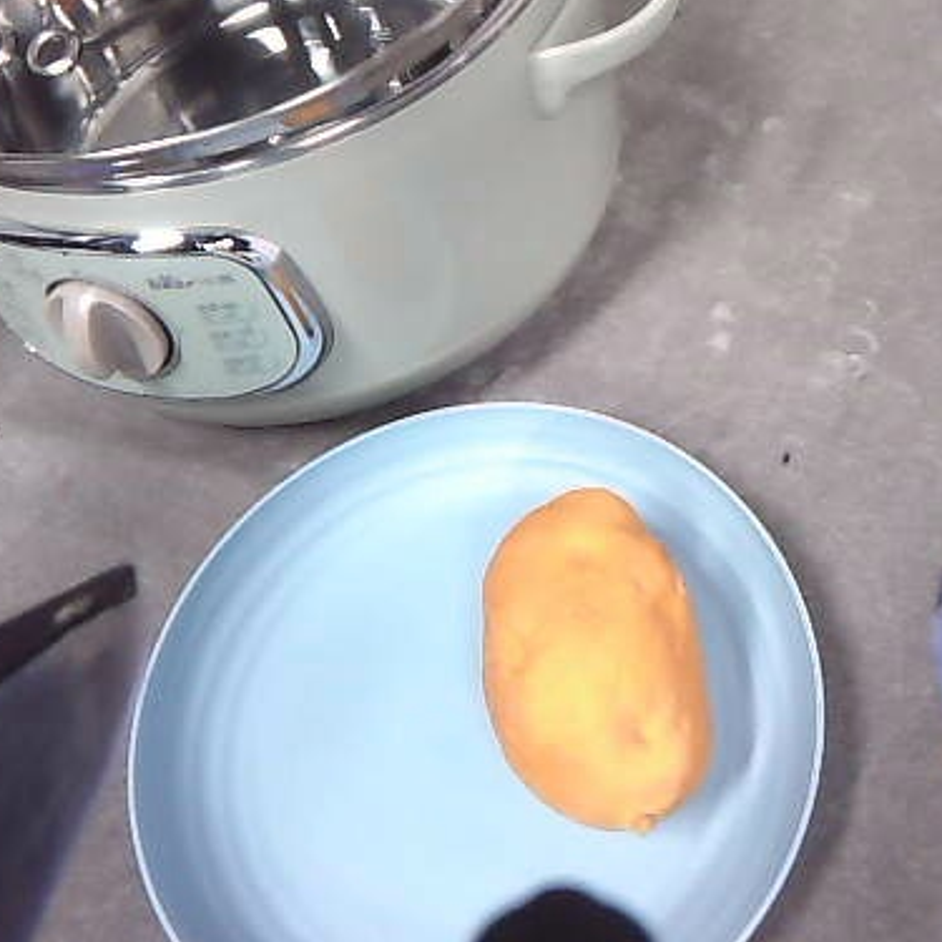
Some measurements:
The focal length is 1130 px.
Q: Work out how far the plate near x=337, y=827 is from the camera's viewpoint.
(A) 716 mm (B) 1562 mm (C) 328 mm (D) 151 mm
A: (C)
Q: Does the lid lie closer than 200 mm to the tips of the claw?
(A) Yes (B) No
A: (B)
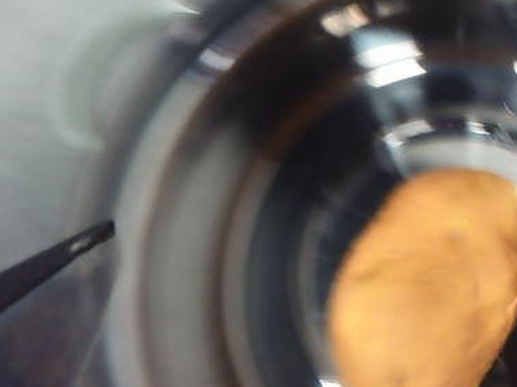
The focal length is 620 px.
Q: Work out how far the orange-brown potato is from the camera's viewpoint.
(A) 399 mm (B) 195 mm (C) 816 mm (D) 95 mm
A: (B)
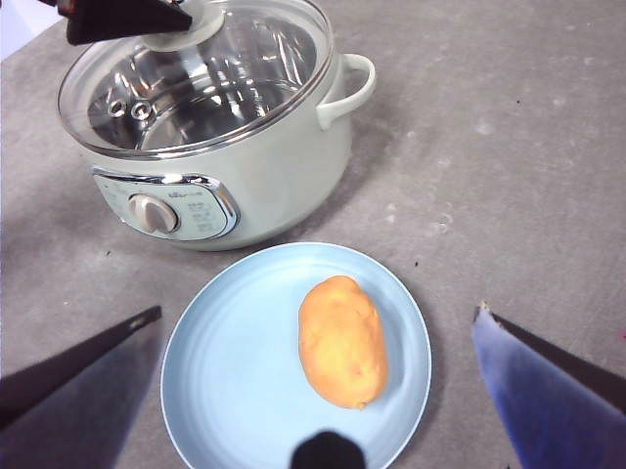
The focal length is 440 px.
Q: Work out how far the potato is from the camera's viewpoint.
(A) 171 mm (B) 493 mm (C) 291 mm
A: (C)
